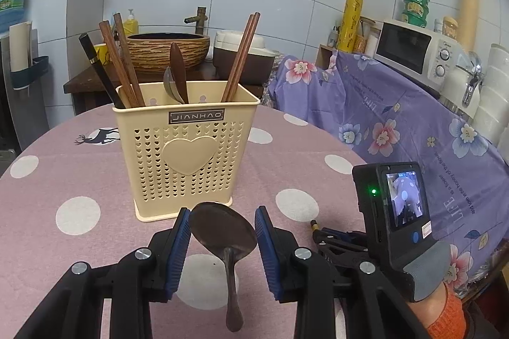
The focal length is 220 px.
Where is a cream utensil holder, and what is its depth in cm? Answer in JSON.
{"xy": [187, 149], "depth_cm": 21.6}
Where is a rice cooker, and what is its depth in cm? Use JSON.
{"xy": [258, 67], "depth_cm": 73.2}
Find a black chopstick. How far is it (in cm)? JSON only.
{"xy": [99, 70], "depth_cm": 13.6}
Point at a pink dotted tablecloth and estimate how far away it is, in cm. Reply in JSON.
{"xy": [80, 167], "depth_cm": 32.0}
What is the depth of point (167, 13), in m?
0.952
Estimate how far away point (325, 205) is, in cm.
32.3
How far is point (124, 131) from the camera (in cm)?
17.9
